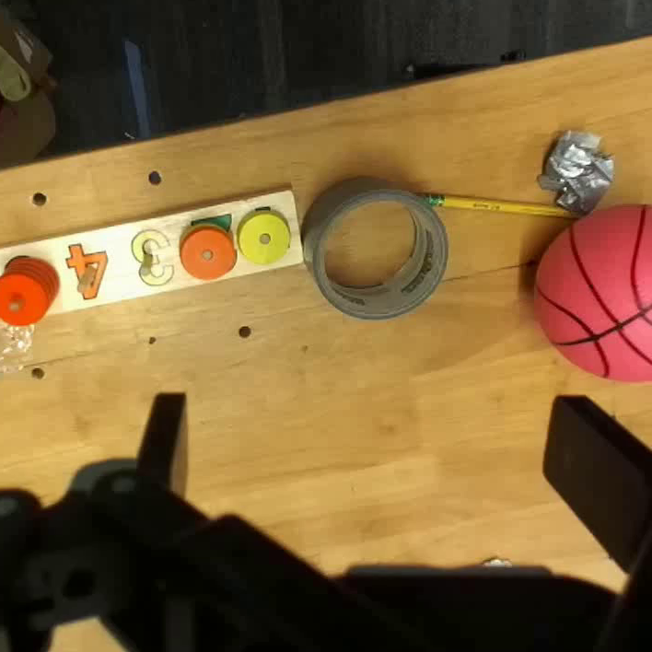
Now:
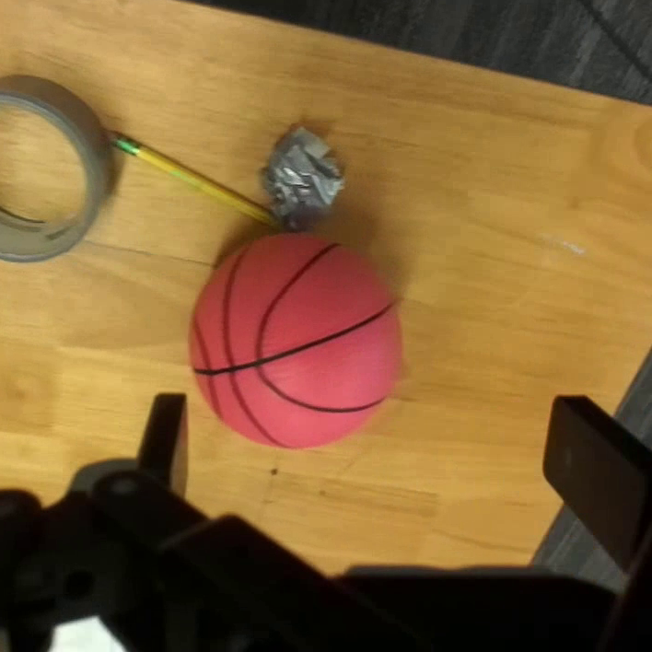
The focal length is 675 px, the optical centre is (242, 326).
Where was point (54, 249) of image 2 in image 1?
[421, 296]
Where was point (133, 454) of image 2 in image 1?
[486, 448]
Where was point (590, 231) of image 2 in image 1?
out of view
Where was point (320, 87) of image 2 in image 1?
[568, 94]
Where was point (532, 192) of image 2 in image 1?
out of view
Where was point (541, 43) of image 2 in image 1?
out of view
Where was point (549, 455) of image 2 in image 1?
on the gripper
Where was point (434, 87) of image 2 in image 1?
out of view
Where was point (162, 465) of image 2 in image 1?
on the gripper
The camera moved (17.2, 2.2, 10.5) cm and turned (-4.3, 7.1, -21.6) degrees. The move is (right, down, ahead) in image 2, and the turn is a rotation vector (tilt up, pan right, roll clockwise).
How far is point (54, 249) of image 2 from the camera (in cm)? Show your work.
In image 1: (421, 296)
Lens distortion: small
Without the rotation = (421, 296) rotated by (4.3, -7.1, 21.6) degrees = (344, 299)
Parallax in x = 344 − 54 = 290 px
Pixels from centre = 344 − 242 = 102 px
Depth = (focal length × move right − pixels from centre × move ahead) ÷ parallax = (675 × 17.2 − 102 × 10.5) ÷ 290 = (11610 − 1071) ÷ 290 = 10539 ÷ 290 = 36.3 cm
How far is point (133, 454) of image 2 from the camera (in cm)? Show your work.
In image 1: (486, 448)
Lens distortion: small
Without the rotation = (486, 448) rotated by (4.3, -7.1, 21.6) degrees = (345, 456)
Parallax in x = 345 − 133 = 212 px
Pixels from centre = 345 − 242 = 103 px
Depth = (focal length × move right − pixels from centre × move ahead) ÷ parallax = (675 × 17.2 − 103 × 10.5) ÷ 212 = (11610 − 1081.5) ÷ 212 = 10528.5 ÷ 212 = 49.7 cm
